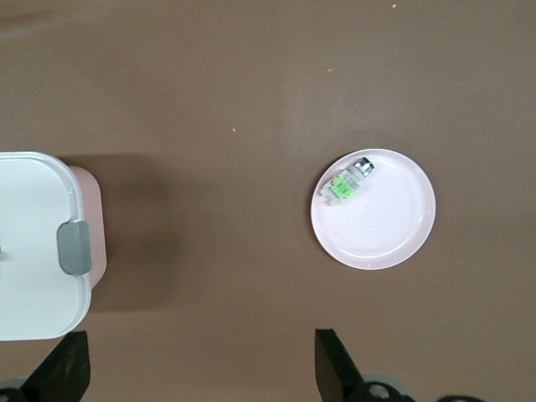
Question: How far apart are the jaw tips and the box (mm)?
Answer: 401 millimetres

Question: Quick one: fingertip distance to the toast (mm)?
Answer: I don't see any toast in this image.

